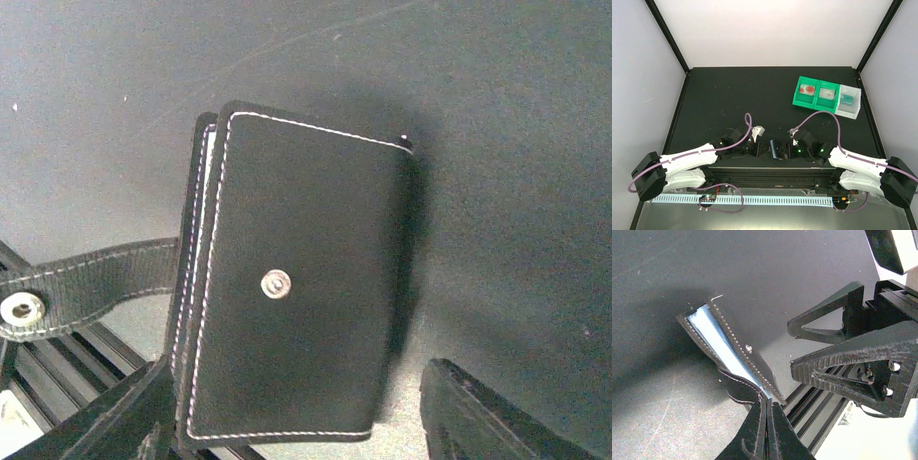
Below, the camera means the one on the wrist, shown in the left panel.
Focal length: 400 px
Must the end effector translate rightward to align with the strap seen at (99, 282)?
no
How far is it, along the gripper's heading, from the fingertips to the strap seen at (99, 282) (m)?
0.034
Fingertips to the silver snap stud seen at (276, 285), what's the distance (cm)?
3.3
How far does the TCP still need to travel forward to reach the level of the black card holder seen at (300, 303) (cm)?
3.1
